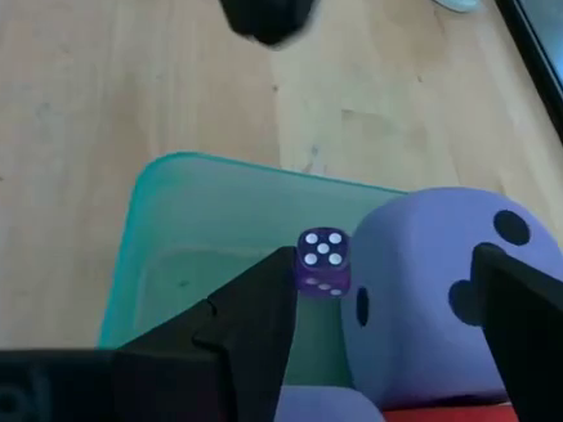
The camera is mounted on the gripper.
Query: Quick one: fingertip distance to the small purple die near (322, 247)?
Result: 0.7 inches
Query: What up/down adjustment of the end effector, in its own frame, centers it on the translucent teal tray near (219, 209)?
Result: down 1.0 inches
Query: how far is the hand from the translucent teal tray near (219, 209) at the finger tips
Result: 4.7 inches
